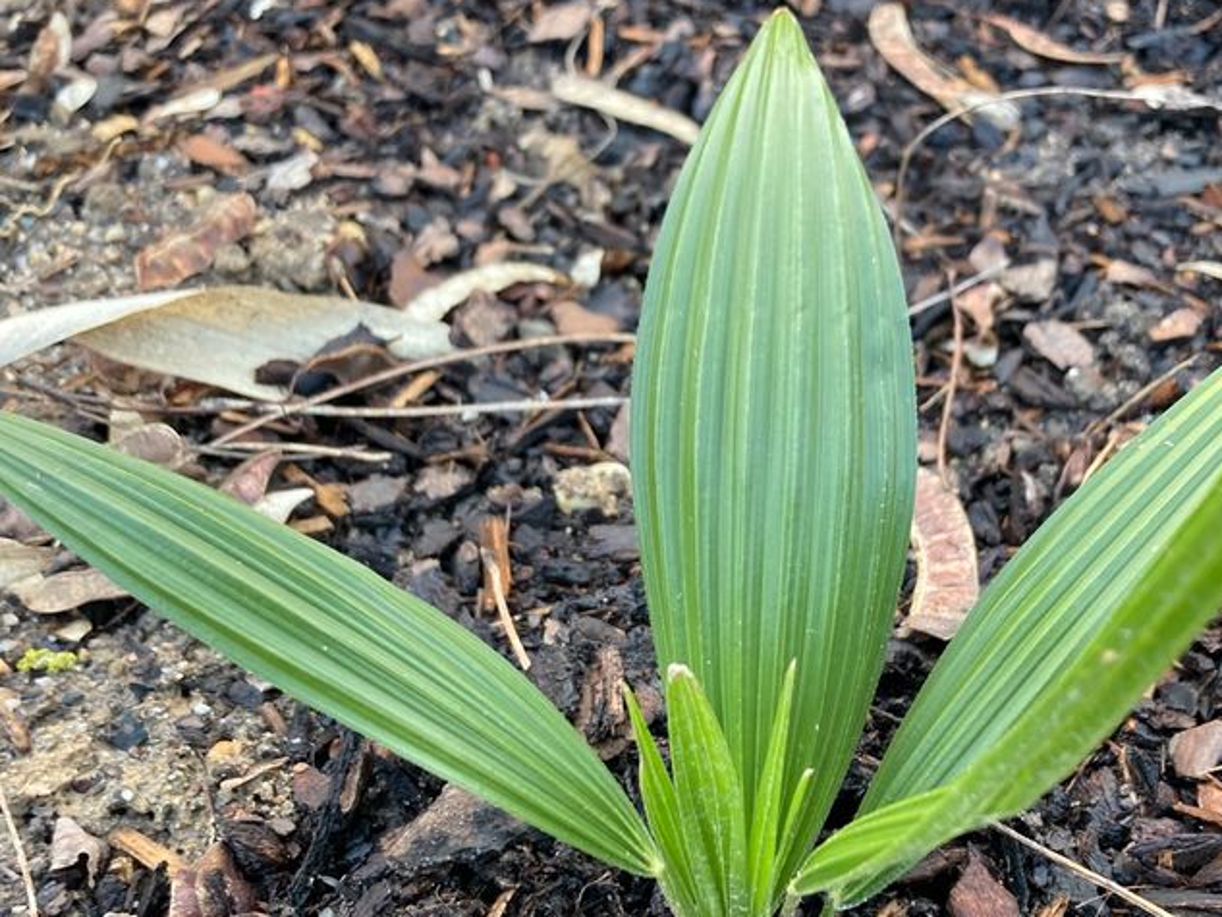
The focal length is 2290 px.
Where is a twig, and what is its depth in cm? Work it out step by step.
Location: (1024, 95)
Edges: (900, 161), (1205, 103)
Span in pixels = √((1205 - 900)² + (161 - 103)²) = 310 px
Physical span ≈ 8.8 cm
Depth = focal length · physical span / span in pixels = 2290 · 8.8 / 310 = 65.0 cm
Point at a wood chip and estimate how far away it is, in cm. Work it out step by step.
Location: (941, 560)
Edges: (935, 470), (943, 641)
Span in pixels = √((943 - 935)² + (641 - 470)²) = 171 px
Physical span ≈ 3.9 cm
Depth = focal length · physical span / span in pixels = 2290 · 3.9 / 171 = 52.2 cm
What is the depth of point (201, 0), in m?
0.680
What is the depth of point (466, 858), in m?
0.452
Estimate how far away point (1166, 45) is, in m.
0.663
